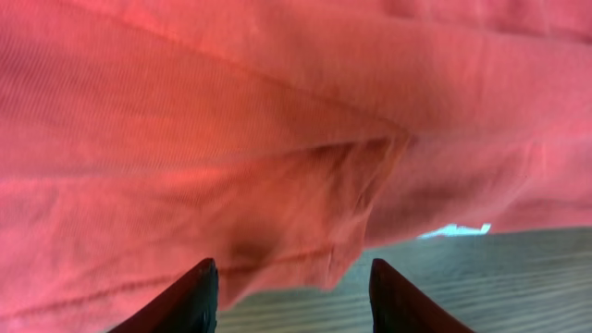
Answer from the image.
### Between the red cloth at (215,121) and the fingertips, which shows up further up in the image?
The red cloth at (215,121) is further up in the image.

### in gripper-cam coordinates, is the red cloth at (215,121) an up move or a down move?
Up, in the camera frame.

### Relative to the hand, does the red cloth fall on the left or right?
Left, I think.

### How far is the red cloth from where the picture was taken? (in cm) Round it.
Its depth is about 11 cm.

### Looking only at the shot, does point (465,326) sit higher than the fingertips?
No.

